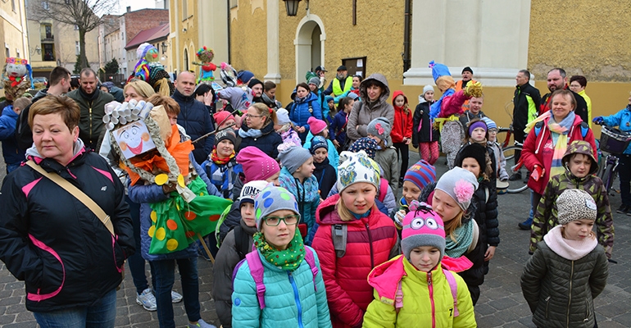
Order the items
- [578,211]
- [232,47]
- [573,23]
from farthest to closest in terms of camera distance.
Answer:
[232,47] > [573,23] > [578,211]

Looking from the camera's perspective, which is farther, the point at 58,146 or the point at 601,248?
the point at 601,248

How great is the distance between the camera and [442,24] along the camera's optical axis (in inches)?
441

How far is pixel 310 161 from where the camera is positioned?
4.06m

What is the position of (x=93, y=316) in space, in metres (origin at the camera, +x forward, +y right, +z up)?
(2.89, -1.31, -0.90)

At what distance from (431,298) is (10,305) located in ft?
13.4

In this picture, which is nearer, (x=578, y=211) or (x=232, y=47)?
(x=578, y=211)

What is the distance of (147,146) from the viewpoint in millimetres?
3459

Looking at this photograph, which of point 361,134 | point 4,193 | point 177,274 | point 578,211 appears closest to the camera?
point 4,193

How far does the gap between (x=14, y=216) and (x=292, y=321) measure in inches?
60.6

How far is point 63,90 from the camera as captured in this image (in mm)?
5688

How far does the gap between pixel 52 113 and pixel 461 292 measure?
8.02ft

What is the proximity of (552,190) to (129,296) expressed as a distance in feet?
13.4

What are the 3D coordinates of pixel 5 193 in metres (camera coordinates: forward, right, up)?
(2.58, -1.63, -0.16)

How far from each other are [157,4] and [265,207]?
8314cm

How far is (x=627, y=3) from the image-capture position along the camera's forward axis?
10.5 m

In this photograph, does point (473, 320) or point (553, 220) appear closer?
point (473, 320)

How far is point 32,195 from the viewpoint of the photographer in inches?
100

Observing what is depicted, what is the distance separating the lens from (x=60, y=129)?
2.65 meters

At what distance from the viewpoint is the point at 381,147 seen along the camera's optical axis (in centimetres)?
593

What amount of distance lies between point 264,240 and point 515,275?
3636mm

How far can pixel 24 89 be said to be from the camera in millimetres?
7695

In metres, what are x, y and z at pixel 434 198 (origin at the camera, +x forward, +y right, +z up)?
(3.24, 0.79, -0.23)
